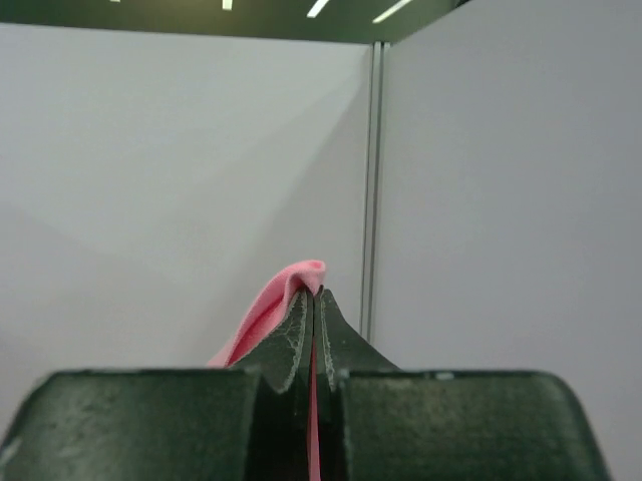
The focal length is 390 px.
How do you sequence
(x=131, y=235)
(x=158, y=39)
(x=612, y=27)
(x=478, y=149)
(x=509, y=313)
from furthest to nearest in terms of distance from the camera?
(x=131, y=235), (x=158, y=39), (x=478, y=149), (x=509, y=313), (x=612, y=27)

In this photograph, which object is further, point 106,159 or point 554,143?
point 106,159

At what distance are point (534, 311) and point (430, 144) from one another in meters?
0.329

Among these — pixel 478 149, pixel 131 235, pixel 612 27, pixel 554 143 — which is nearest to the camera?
pixel 612 27

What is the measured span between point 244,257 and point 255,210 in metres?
0.105

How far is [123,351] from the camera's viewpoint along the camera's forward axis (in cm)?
85.2

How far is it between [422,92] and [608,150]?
1.227 ft

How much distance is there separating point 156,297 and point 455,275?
610 millimetres

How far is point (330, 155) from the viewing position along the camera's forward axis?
2.803ft

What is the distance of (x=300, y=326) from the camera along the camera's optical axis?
4.05 inches

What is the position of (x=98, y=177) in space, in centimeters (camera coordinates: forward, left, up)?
(75.7, 42.8, 12.4)

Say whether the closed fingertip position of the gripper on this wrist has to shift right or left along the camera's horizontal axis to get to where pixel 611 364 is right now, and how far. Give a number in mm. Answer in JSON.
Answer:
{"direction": "right", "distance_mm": 287}

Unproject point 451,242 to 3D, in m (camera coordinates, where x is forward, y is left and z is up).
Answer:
(0.625, -0.212, -0.001)

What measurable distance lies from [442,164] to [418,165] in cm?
7.7

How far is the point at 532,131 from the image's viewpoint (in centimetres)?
46.5

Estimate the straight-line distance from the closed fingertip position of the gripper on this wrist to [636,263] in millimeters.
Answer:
357

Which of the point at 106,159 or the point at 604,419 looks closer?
the point at 604,419

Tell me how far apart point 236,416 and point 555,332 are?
499 millimetres

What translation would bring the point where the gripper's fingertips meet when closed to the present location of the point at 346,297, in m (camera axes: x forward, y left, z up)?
(0.799, -0.068, -0.114)

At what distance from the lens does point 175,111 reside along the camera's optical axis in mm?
761

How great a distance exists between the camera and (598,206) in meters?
0.388

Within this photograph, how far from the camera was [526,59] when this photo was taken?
0.469m

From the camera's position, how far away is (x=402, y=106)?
0.766 metres

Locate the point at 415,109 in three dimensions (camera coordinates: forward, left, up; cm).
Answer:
(71.7, -17.7, 24.1)

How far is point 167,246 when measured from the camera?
81.9 centimetres

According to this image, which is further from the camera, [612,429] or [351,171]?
[351,171]

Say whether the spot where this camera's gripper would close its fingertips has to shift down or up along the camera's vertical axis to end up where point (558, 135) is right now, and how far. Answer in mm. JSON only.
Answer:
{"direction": "up", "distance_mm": 138}
